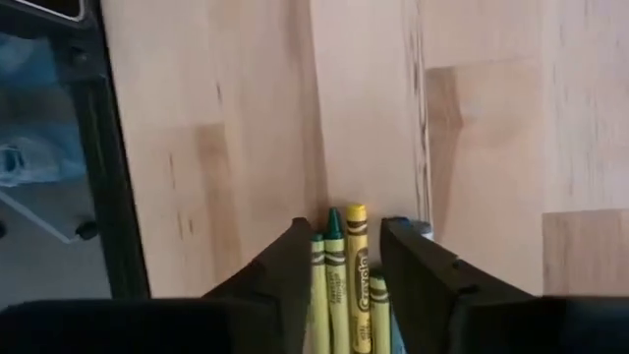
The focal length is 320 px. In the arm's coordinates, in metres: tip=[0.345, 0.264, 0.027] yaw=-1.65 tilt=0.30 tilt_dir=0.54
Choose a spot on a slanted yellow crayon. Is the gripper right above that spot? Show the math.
Slanted yellow crayon: pixel (357, 210)
Where the gripper would land: (355, 216)
Offset right in the picture ≈ 0.000 m
Offset up in the picture ≈ 0.002 m
Picture right, in the arm's axes = (cos(yaw), sin(yaw)) = (cos(-1.65), sin(-1.65)) = (-0.079, -0.997)
Picture up, in the arm's axes = (-sin(yaw), cos(yaw)) = (0.997, -0.079)
Move = offset right × picture right + offset up × picture up = 0.000 × (-0.079, -0.997) + 0.002 × (0.997, -0.079) = (0.002, 0.000) m
Target = tip + move = (0.345, 0.264) + (0.002, 0.000) = (0.347, 0.264) m
Length of the move = √(0.002² + 0.000²) = 0.002 m
Lined up (within 0.02 m)? 0.002 < 0.02, so yes
